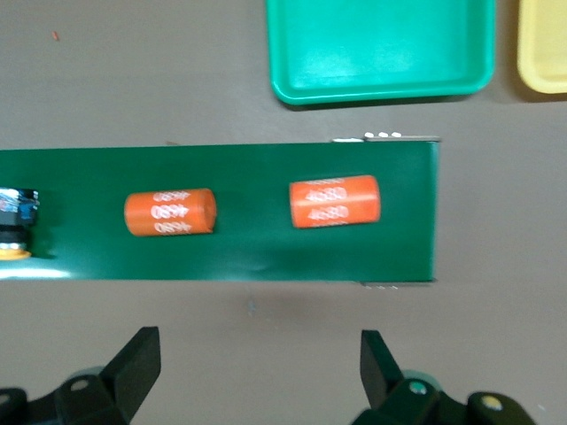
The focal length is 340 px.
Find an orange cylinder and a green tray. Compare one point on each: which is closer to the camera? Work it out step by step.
Orange cylinder: at (347, 199), depth ≈ 32.8 cm
Green tray: at (83, 241), depth ≈ 37.7 cm
Comparison: 32.8 < 37.7
Answer: orange cylinder
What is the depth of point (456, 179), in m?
0.42
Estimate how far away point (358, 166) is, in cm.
35.6
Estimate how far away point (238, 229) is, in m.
0.37
